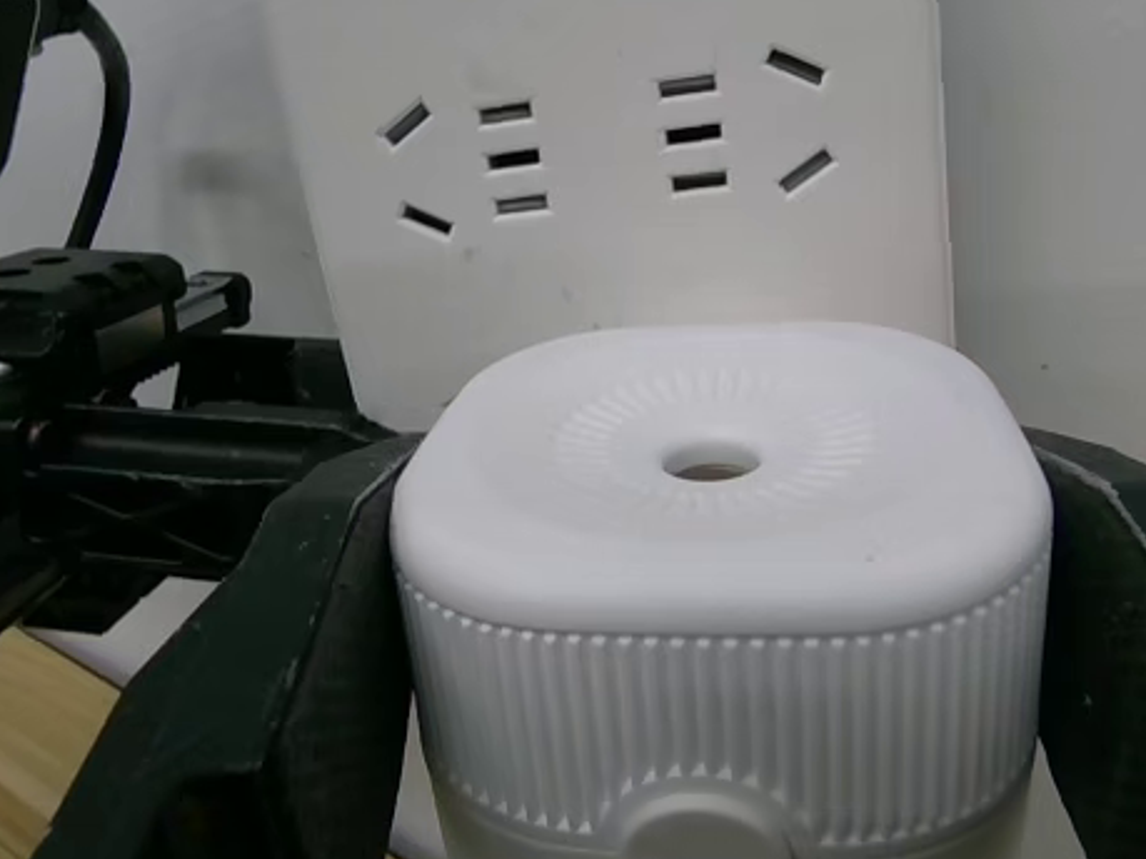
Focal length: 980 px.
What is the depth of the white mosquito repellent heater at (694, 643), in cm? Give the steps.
Actual size ≈ 4.9 cm
Opposite edges: (410, 643), (1042, 643)
Size in pixels = 1042 - 410 = 632 px
Depth = focal length * actual size / size in pixels = 980 * 4.9 / 632 = 7.6 cm
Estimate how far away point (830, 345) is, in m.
0.105
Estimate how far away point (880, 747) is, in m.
0.068
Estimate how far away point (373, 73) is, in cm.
11.7
